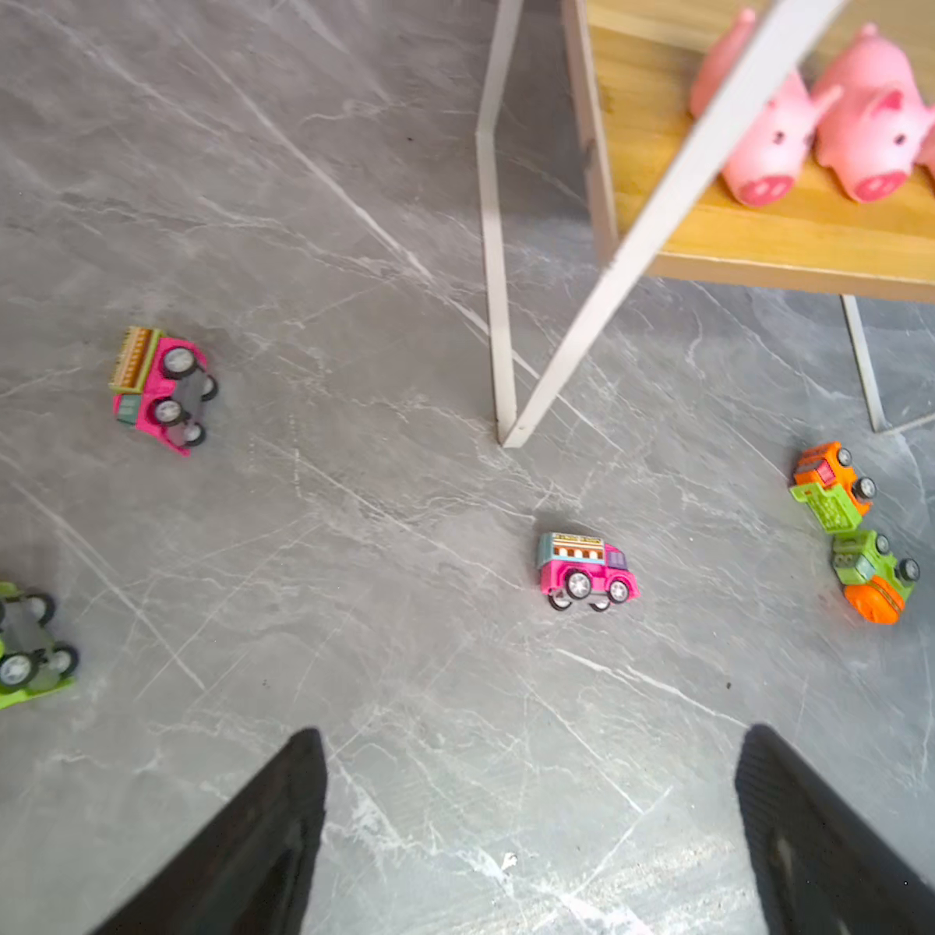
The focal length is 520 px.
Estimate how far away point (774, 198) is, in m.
0.164
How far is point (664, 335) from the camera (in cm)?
35.1
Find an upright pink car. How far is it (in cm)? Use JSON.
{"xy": [587, 571], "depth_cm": 26.6}
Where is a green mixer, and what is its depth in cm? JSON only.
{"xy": [872, 577], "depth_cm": 31.9}
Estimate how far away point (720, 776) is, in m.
0.286
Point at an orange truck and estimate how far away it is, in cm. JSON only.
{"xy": [830, 485], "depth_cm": 32.8}
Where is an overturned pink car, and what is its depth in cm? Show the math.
Pixel: (164, 388)
Edge pixels: (149, 435), (181, 339)
Apparent size = √((181 - 149)² + (435 - 339)²) = 101 px
Physical size ≈ 4.3 cm
Depth = focal length · physical size / apparent size = 520 · 4.3 / 101 = 22.1 cm
